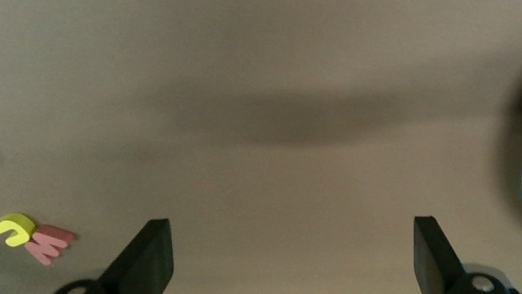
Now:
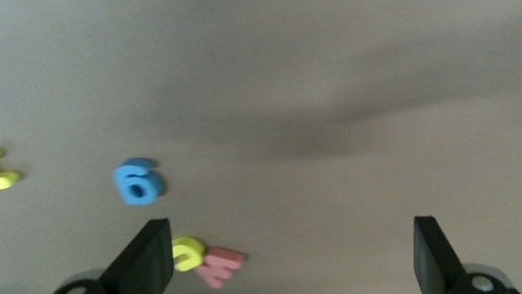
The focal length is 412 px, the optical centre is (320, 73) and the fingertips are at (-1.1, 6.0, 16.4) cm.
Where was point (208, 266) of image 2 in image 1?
[36, 243]
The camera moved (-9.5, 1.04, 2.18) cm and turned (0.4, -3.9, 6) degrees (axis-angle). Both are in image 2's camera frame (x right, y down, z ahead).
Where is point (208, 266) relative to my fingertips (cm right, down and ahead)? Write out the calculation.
In image 1: (36, 243)
Lens distortion: small
With the camera's turn undone = (36, 243) rotated by (-0.4, 3.9, -6) degrees = (93, 266)
Parallax in x = 93 - 208 = -115 px
Pixels from centre = 93 - 320 = -227 px
Depth = (focal length · move right - pixels from centre · move ahead) / parallax = (412 · (-9.5) - (-227) · 2.18) / (-115) = (-3914 - (-494.86)) / (-115) = -3419.14 / (-115) = 29.7 cm
Right of the camera ≈ -8.2 cm
Down from the camera ≈ 14.1 cm
From the fingertips = (right, down, depth) - fingertips = (-8.2, 14.1, 29.7) - (-1.1, 6.0, 16.4) = (-7.1, 8.1, 13.3) cm
Between the fingers? no
